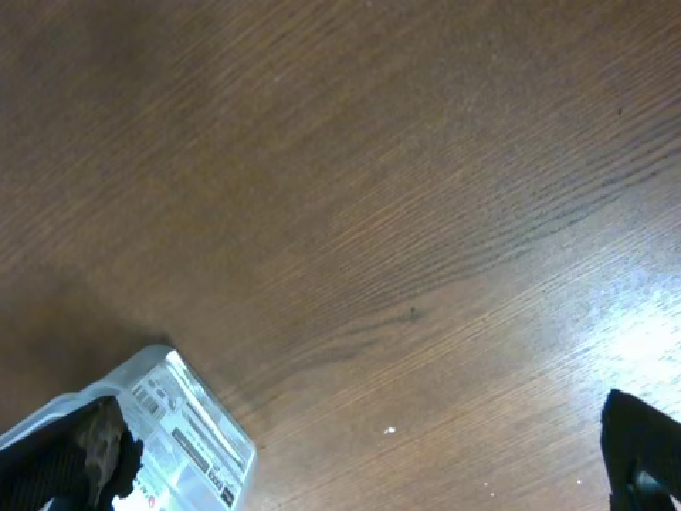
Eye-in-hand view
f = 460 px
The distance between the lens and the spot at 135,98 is 28 cm.
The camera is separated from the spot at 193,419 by 28 cm.
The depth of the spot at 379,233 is 29 cm.
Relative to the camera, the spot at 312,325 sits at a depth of 30 cm.
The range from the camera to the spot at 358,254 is 29 cm.
